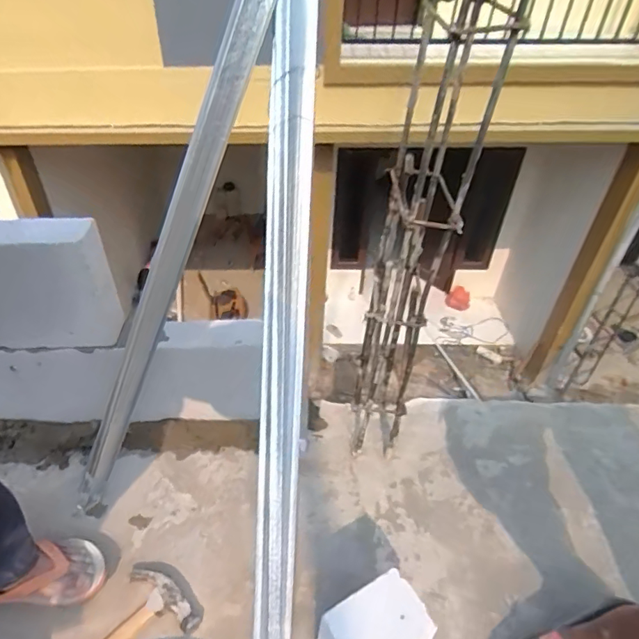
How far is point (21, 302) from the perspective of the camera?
75.4cm

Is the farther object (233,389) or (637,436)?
(637,436)

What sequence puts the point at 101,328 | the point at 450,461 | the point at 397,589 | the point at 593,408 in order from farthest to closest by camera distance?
1. the point at 593,408
2. the point at 450,461
3. the point at 101,328
4. the point at 397,589

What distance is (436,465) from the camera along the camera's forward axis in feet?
3.035

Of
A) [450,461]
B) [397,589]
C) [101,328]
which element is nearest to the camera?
[397,589]

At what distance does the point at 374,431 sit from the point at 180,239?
53.5 cm

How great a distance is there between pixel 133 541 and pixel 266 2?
0.775m

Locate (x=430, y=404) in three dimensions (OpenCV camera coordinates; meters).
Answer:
(0.226, 0.185, 1.034)

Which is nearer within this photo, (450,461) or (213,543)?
(213,543)

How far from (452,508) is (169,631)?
50.7 cm

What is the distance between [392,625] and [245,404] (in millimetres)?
462

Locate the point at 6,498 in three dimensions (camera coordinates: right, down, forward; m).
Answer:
(-0.454, 0.261, 0.659)

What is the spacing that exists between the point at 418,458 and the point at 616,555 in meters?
0.341

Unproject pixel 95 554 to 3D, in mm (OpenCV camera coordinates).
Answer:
(-352, 370, 712)

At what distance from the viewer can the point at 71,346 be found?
80.9cm

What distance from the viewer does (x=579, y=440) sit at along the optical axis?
3.305 feet

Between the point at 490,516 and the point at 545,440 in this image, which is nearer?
the point at 490,516

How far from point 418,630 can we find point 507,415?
0.621 meters

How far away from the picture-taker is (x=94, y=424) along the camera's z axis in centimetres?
91.5

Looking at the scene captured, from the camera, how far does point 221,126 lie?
22.04 inches

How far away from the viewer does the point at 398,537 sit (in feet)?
2.644

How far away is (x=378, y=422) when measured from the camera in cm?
100.6

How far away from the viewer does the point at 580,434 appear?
3.349 feet
